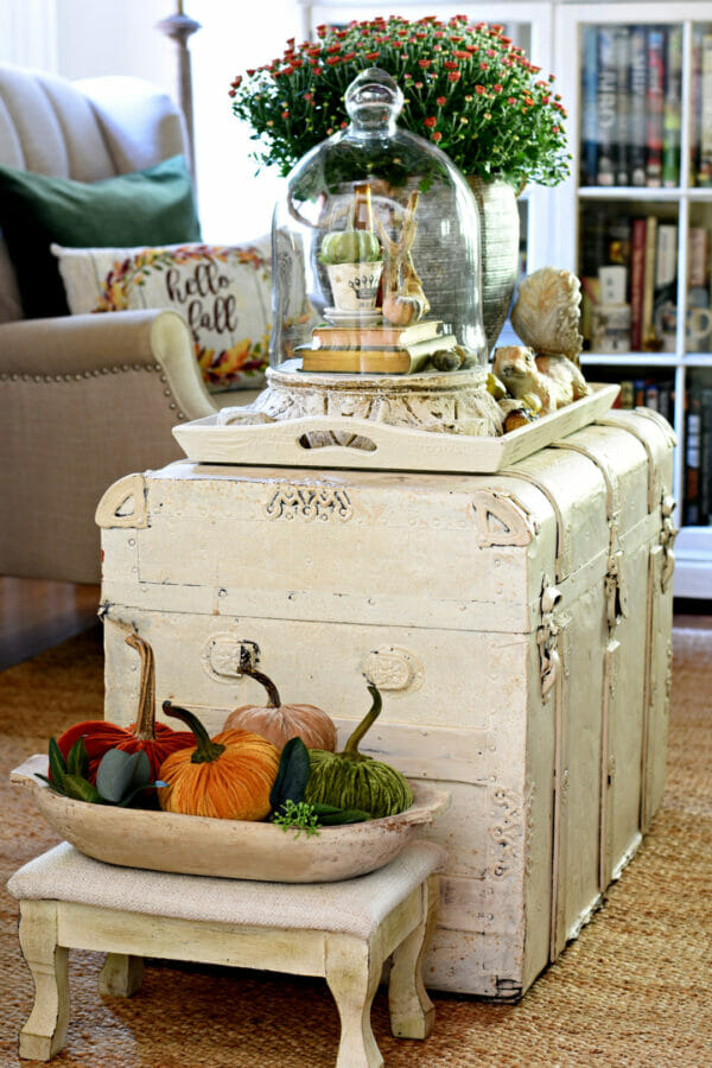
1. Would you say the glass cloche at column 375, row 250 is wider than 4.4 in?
Yep
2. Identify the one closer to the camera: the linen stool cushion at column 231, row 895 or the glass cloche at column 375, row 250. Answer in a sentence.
Between the linen stool cushion at column 231, row 895 and the glass cloche at column 375, row 250, the one more in the foreground is the linen stool cushion.
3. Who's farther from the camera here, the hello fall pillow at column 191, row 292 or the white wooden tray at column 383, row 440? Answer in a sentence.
Comparing the white wooden tray at column 383, row 440 and the hello fall pillow at column 191, row 292, the more distant object is the hello fall pillow.
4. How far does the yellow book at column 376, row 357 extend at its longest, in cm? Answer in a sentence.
The longest visible dimension of the yellow book at column 376, row 357 is 17 cm.
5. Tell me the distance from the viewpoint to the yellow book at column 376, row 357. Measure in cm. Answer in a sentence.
In camera coordinates, the yellow book at column 376, row 357 has a depth of 242 cm.
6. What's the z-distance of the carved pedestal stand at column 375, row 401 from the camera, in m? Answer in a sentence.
The camera sees the carved pedestal stand at column 375, row 401 at a depth of 2.40 m.
